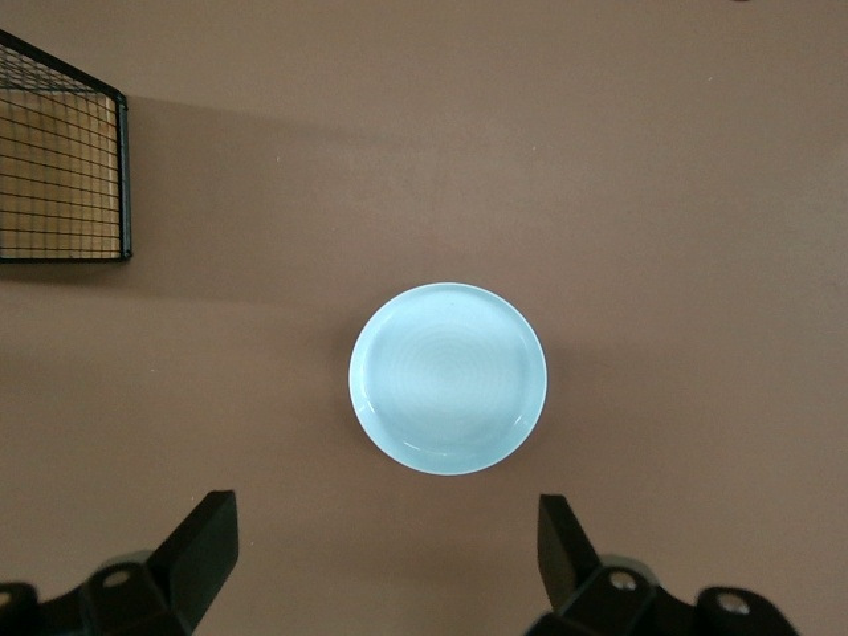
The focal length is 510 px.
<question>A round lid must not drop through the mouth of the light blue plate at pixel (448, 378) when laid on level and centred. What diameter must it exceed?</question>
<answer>Approx. 17.0 centimetres.</answer>
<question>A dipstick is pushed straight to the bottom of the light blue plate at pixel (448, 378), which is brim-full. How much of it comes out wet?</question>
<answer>Approx. 1.8 centimetres.</answer>
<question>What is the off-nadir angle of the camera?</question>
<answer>Approx. 8 degrees.</answer>
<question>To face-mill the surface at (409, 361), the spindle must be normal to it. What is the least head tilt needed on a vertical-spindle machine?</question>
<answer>Approx. 2 degrees.</answer>
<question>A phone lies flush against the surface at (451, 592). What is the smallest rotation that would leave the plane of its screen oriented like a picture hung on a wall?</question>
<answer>Approx. 90 degrees.</answer>
